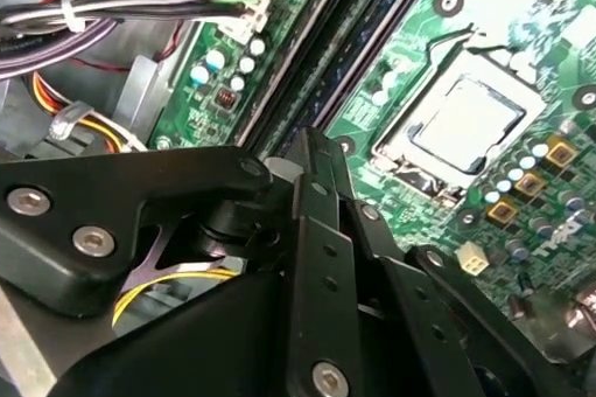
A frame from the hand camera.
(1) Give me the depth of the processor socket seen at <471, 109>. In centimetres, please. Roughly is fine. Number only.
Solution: 20
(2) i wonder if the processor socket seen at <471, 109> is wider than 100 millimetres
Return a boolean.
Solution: False
